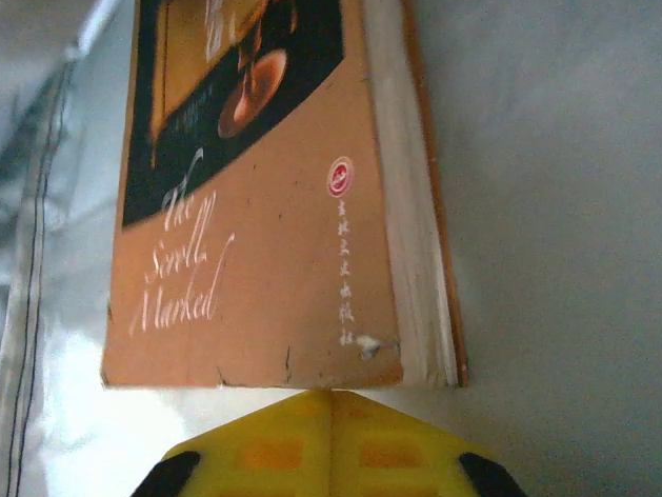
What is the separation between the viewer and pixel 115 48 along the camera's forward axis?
25.3cm

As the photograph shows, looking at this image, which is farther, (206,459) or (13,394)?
(13,394)

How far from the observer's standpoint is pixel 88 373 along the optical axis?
0.191m

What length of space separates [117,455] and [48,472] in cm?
5.0

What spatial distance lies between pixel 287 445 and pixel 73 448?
16.8 centimetres

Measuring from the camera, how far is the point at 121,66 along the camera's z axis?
0.243 meters

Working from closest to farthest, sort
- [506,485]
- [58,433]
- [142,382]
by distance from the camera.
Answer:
[506,485], [142,382], [58,433]

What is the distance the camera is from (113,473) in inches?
6.52

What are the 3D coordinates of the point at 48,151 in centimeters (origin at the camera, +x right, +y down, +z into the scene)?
(-18.1, -6.2, 26.3)

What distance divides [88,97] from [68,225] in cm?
8.6

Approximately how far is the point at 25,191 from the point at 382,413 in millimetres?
271

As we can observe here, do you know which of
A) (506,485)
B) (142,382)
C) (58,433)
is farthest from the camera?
(58,433)

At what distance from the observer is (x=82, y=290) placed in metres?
0.210

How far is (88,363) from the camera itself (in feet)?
0.632

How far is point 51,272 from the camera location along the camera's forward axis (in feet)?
0.755

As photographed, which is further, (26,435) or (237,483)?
(26,435)

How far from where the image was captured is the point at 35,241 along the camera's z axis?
0.784ft

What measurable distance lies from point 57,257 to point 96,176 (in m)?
0.051

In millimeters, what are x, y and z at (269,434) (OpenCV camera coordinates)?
(-11, 32, 71)

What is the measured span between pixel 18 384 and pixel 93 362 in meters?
0.051

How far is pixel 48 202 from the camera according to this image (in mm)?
247

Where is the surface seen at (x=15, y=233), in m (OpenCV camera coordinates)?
(-0.185, -0.009, 0.240)

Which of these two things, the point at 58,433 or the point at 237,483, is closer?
the point at 237,483
